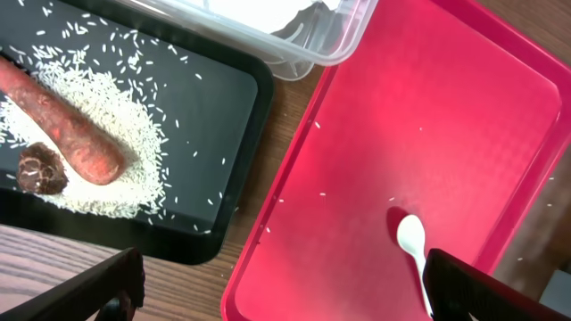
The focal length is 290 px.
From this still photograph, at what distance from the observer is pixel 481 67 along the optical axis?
0.31 meters

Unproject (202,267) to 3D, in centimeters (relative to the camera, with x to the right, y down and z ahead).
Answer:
(-8.7, 11.0, 30.0)

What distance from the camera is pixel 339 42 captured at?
181 mm

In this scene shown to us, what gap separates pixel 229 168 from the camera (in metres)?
0.28

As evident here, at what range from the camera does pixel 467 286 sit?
0.241 ft

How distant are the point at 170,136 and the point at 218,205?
0.261 ft

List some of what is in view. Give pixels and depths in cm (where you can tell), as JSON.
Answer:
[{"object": "white tissue", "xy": [254, 12]}, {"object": "black tray", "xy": [215, 99], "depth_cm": 26.5}]

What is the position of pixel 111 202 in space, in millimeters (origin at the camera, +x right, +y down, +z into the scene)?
(-161, 38, 265)

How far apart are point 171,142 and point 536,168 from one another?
0.41 m

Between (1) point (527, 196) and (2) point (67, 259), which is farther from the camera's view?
(1) point (527, 196)

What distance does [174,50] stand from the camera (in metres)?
0.25

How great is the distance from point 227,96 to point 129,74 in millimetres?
84

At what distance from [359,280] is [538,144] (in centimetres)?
26.9

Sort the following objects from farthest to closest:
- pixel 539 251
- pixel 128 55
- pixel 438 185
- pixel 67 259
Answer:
pixel 539 251
pixel 438 185
pixel 67 259
pixel 128 55

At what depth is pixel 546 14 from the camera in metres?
0.31

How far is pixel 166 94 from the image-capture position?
256 mm

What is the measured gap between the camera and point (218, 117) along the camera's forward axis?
0.27 m
